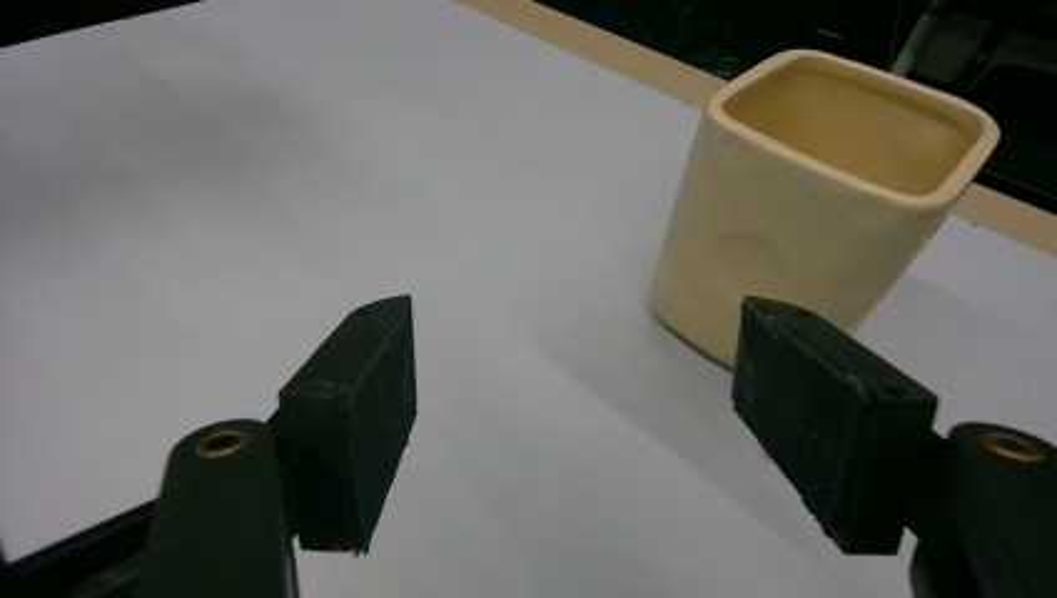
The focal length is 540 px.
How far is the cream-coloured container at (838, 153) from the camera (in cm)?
21.1
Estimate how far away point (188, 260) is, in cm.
27.8
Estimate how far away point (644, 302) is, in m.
0.27
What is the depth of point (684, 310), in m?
0.24
